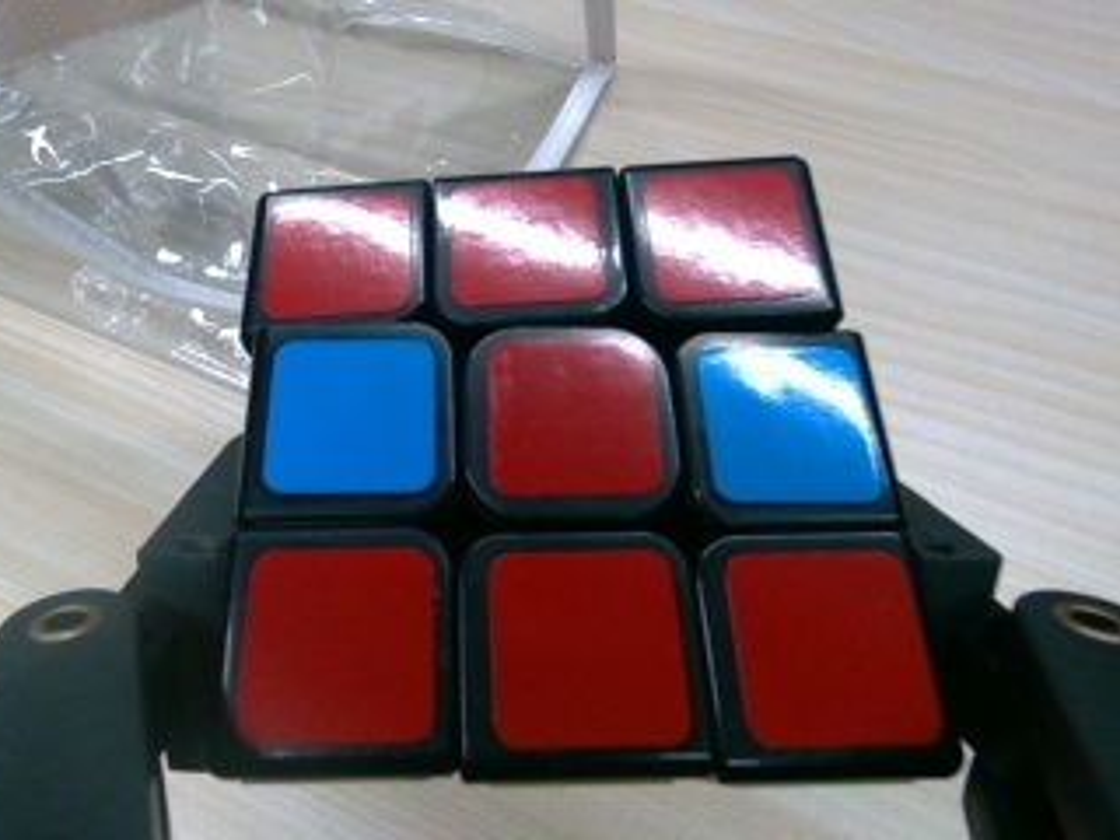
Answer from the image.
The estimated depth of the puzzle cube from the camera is 73 millimetres.
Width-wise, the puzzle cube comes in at 64 millimetres.
